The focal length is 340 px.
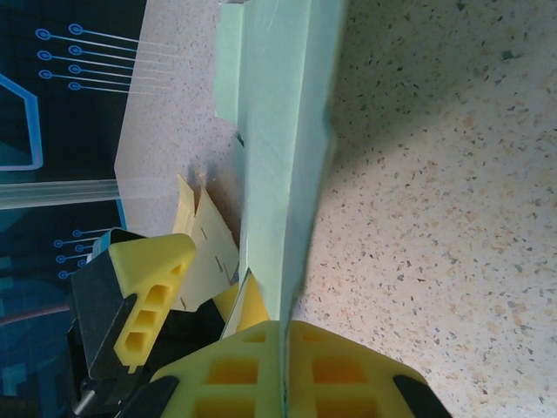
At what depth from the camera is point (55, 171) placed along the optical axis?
74.2 cm

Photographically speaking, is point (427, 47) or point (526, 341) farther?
point (427, 47)

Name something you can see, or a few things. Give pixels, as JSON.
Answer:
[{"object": "green sheet", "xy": [283, 131]}]

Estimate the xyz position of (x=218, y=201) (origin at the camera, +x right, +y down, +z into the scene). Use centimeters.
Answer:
(-6.4, -1.1, 35.5)

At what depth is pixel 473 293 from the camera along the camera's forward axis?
15.0 cm

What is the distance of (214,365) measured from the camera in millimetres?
70

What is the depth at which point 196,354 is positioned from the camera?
2.83 inches

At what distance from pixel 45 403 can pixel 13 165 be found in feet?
1.527

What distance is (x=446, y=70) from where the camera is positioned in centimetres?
14.9

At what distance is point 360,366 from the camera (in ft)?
0.225

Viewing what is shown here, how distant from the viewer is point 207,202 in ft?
1.223

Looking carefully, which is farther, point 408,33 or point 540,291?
point 408,33

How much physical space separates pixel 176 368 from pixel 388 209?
5.69 inches

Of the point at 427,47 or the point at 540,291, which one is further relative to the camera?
the point at 427,47

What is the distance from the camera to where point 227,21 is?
285mm

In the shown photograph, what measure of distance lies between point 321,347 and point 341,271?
14.6 cm

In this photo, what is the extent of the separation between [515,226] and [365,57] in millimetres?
113

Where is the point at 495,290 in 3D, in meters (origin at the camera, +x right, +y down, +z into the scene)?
(0.091, 0.033, 0.143)
